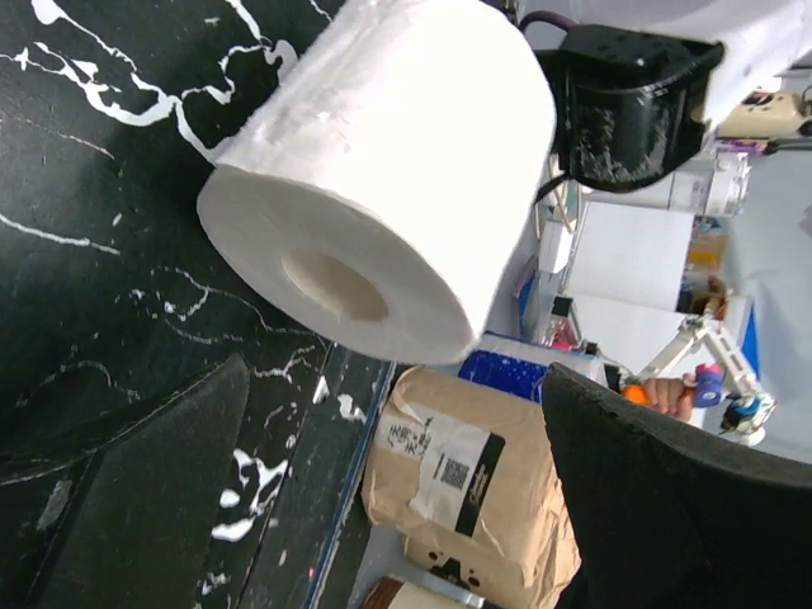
Between the white paper towel roll and the black marble at column 124, row 91, the closer to the fingers is the white paper towel roll.
